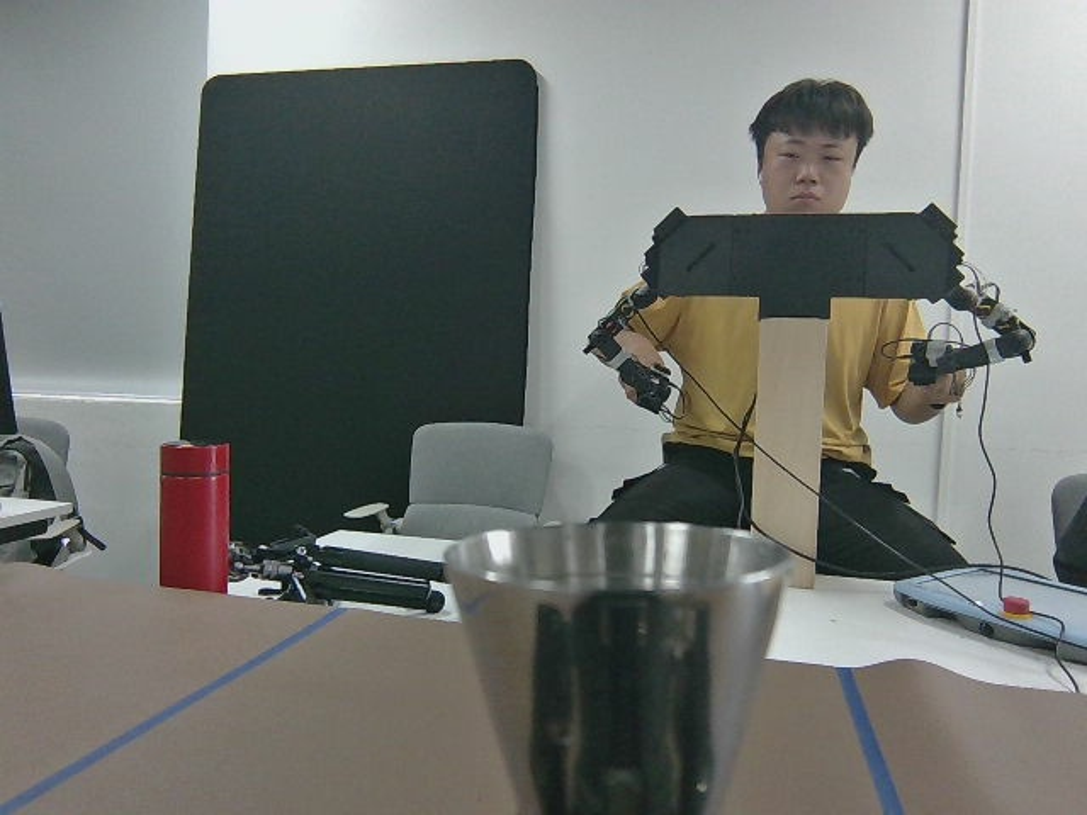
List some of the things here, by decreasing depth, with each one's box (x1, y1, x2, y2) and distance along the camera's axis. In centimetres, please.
gray office chair: [345, 423, 552, 540]; 232.2 cm
gray office chair: [17, 416, 70, 464]; 205.1 cm
red cylindrical bottle: [160, 441, 229, 593]; 76.4 cm

